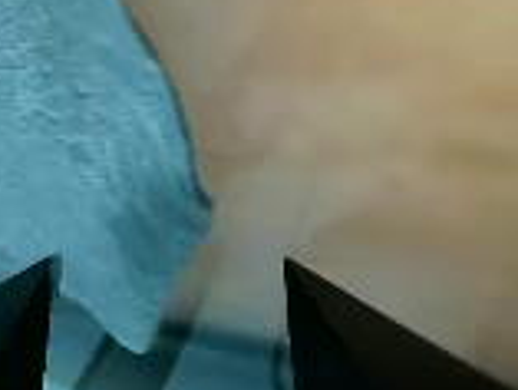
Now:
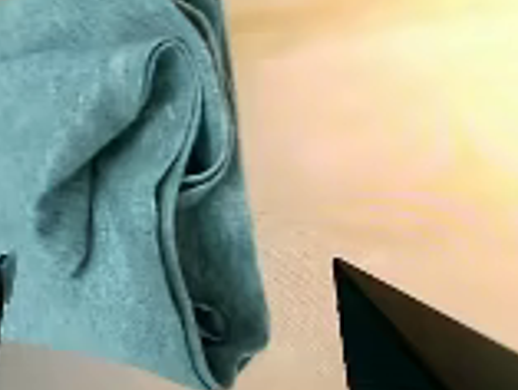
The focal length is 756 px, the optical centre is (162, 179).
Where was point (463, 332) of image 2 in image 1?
on the gripper
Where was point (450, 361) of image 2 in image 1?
on the gripper
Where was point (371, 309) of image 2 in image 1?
on the gripper
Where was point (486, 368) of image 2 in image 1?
on the gripper
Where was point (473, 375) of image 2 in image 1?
on the gripper
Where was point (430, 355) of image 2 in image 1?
on the gripper
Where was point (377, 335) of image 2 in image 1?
on the gripper
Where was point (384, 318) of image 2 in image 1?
on the gripper
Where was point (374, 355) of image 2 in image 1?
on the gripper
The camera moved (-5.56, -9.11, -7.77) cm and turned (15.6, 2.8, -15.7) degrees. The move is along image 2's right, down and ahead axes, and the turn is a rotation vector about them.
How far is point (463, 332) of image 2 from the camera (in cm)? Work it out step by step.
Same point in image 1: it moves with the camera, so can't triangulate
Estimated depth: about 12.9 cm
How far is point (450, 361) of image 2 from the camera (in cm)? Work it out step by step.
Same point in image 1: it moves with the camera, so can't triangulate
Estimated depth: about 11.8 cm
